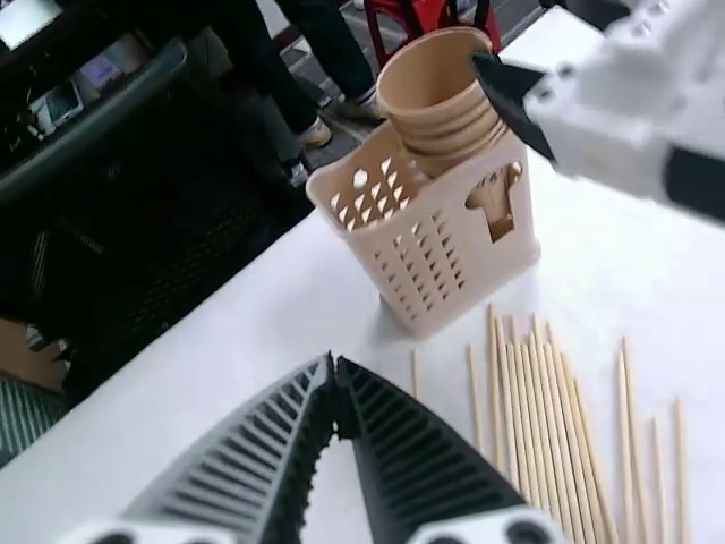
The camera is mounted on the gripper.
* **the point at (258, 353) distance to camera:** 53.0 centimeters
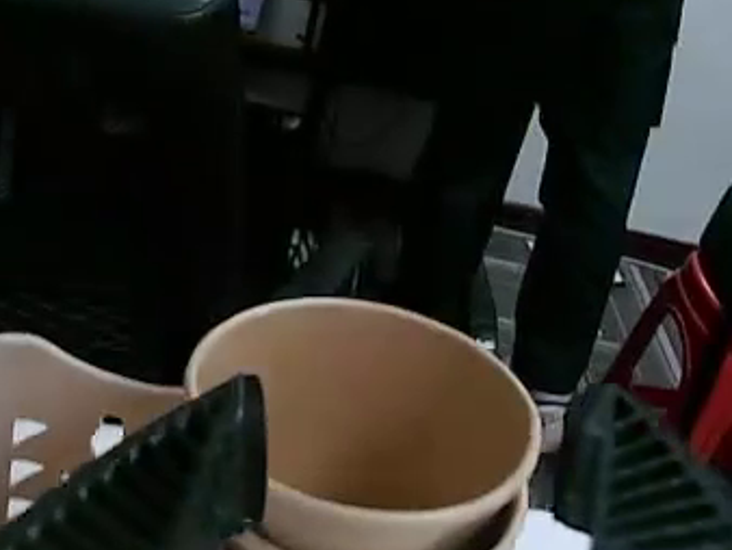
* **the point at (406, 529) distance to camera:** 20.2 centimeters
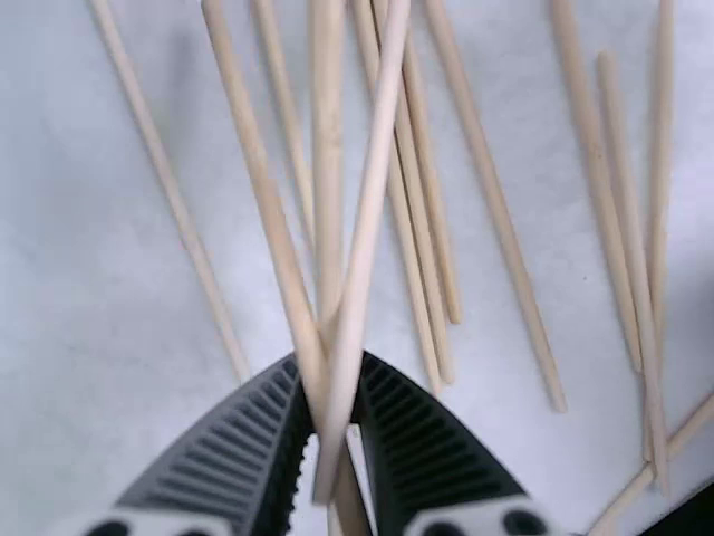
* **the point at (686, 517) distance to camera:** 24.2 centimeters
